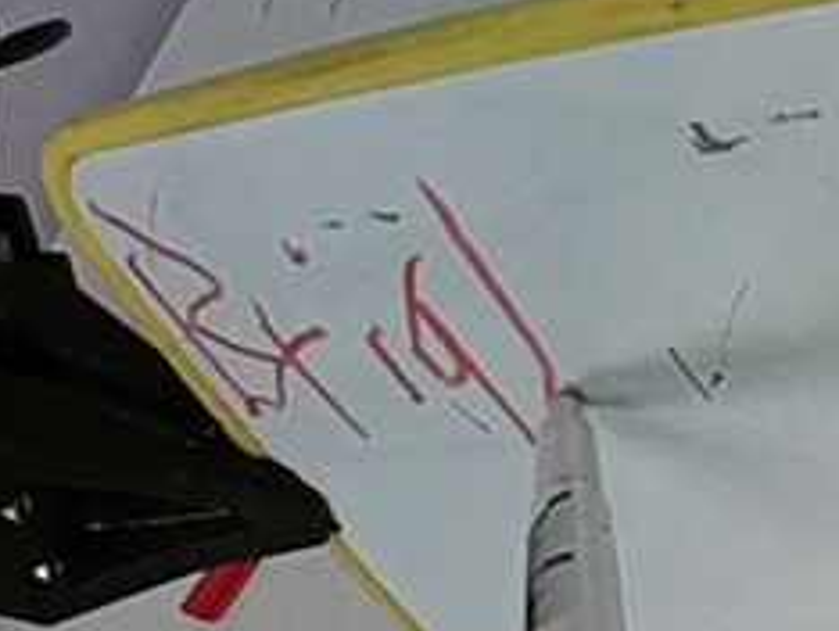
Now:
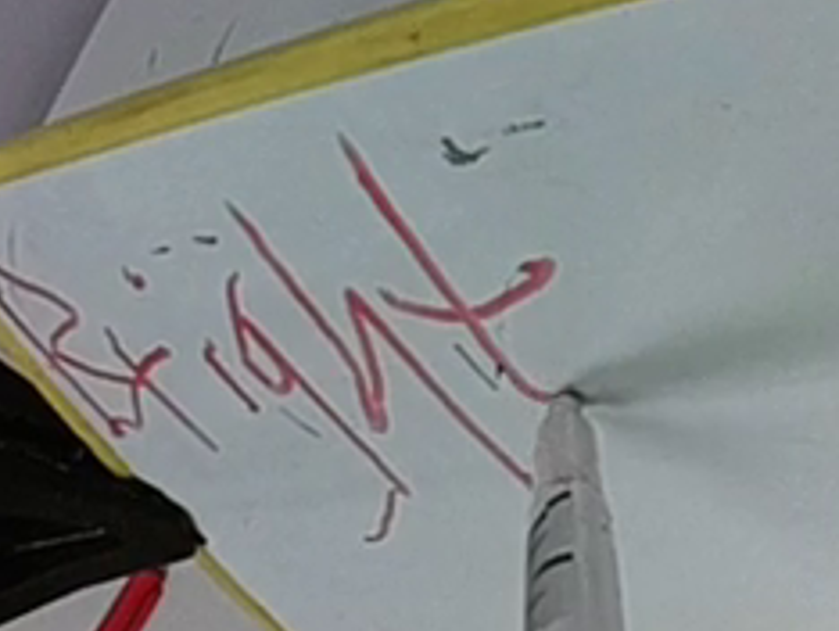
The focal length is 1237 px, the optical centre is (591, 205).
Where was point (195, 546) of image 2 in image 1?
[329, 533]
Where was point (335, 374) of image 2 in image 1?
[519, 369]
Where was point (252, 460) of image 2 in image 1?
[407, 450]
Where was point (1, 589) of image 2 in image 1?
[111, 568]
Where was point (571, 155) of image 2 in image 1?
out of view
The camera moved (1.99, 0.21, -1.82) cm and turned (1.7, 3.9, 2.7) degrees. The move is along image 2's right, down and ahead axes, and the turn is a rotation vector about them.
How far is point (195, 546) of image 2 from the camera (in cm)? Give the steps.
Same point in image 1: (329, 533)
Lens distortion: too large to triangulate
Depth by eye ≈ 25.0 cm
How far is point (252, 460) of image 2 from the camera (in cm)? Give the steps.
Same point in image 1: (407, 450)
Lens distortion: too large to triangulate
Depth by eye ≈ 22.0 cm
